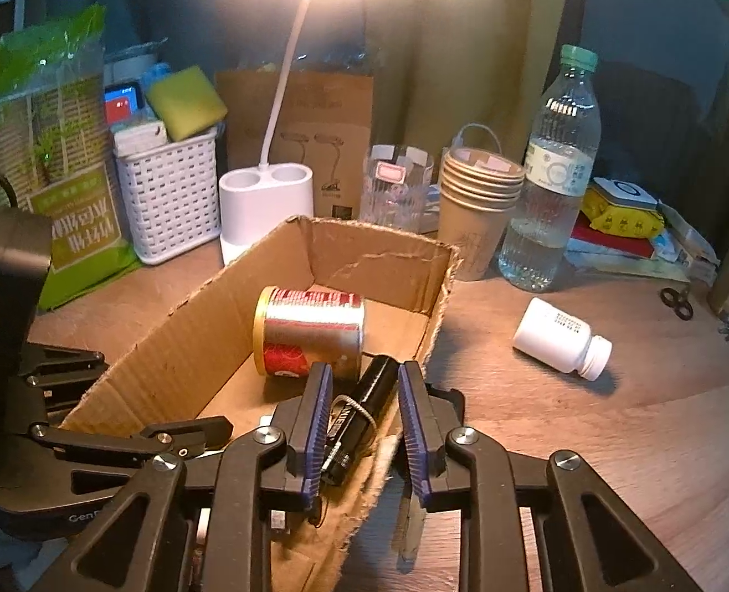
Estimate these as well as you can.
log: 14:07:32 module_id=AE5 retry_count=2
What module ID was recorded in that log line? The module ID recorded was AE5.
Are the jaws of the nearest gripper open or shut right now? The jaws are open, with a gap between them.
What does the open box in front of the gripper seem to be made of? It seems to be made of brown corrugated cardboard.
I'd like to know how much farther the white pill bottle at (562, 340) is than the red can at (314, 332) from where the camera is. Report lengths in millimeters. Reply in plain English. That's about 32 mm.
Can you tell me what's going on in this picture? A black robotic gripper reaches over an open box holding a can and a dark cylindrical object, on a cluttered table with a water bottle, stacked cups, a lamp and a basket.
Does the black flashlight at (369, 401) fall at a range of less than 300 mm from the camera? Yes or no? yes
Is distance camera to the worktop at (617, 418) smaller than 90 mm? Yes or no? no
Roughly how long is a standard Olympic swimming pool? An Olympic swimming pool is 50 metres long.
